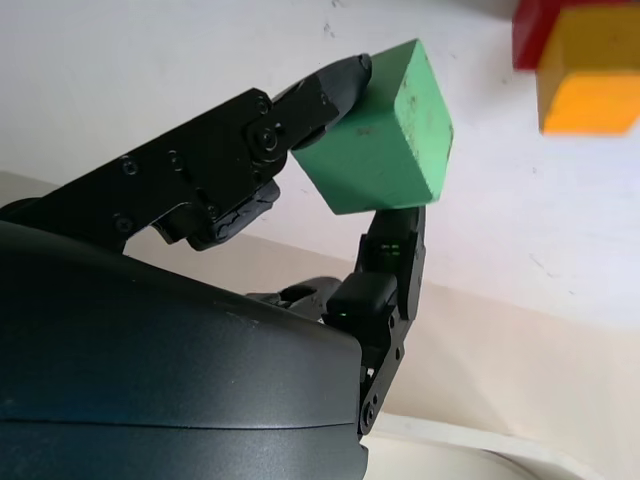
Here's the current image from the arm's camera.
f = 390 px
<question>Camera distance of the yellow block @ <591, 65>?
A: 53.0 cm B: 31.7 cm C: 11.3 cm D: 18.9 cm</question>
<answer>D</answer>
<question>Tell me how far into the scene the surface at <527, 451> sits, measured from the camera.
A: 117.9 cm B: 59.5 cm</question>
<answer>B</answer>
<question>Depth reading at the surface at <193, 363>?
A: 6.1 cm B: 4.0 cm</question>
<answer>A</answer>
<question>Which one's further back, the surface at <332, 253> or the surface at <492, 35>?
A: the surface at <492, 35> B: the surface at <332, 253></question>
<answer>B</answer>
<question>If you measured straight from the surface at <448, 64> to the surface at <554, 466> with a ruler, what would you get?
A: 288.8 cm B: 134.7 cm C: 62.8 cm D: 619.5 cm</question>
<answer>C</answer>
<question>When you look at this picture and think about how far things are from the camera, which would you say is nearer, the surface at <275, 84> or the surface at <554, 466>?
A: the surface at <554, 466> B: the surface at <275, 84></question>
<answer>B</answer>
<question>Work out how far the surface at <448, 64> is from the camera's viewpoint.
A: 31.1 cm B: 81.4 cm C: 50.3 cm D: 19.2 cm</question>
<answer>A</answer>
<question>How far is the surface at <193, 363> from the surface at <492, 35>?
A: 31.3 cm B: 48.2 cm</question>
<answer>A</answer>
